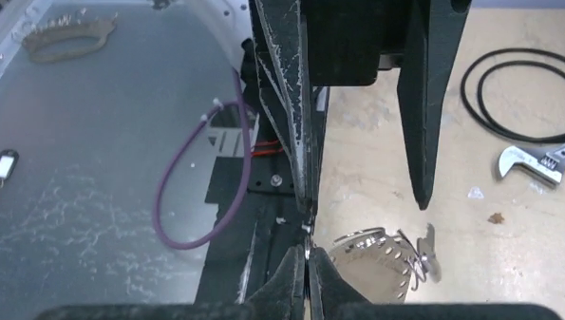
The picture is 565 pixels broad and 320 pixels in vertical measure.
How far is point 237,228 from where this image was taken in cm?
46.9

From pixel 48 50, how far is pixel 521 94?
72.6 cm

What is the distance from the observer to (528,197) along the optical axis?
44.4cm

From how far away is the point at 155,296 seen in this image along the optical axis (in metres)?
0.440

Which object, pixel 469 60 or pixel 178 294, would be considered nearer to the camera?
pixel 178 294

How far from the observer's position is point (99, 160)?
553mm

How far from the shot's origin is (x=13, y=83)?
2.186ft

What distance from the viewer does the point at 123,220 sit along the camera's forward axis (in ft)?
1.627

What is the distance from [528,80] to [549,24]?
132 mm

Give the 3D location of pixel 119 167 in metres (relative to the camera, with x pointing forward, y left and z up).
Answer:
(0.542, 0.208, -0.010)

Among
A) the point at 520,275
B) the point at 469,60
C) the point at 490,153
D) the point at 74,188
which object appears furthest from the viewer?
the point at 469,60

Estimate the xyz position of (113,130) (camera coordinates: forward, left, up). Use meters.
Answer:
(0.579, 0.229, 0.040)

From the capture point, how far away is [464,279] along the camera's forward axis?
406mm

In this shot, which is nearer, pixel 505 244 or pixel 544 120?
pixel 505 244

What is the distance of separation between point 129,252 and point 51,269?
88mm

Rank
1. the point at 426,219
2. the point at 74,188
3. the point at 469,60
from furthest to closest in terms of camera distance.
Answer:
the point at 469,60
the point at 74,188
the point at 426,219

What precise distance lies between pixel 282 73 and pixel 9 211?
0.506m

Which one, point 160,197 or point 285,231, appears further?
point 160,197

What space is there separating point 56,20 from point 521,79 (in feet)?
2.497

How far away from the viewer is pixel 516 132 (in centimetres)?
49.5

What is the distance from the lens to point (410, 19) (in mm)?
175

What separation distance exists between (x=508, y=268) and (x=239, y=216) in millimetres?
294

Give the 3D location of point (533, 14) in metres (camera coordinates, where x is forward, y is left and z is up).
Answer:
(0.611, -0.390, 0.226)
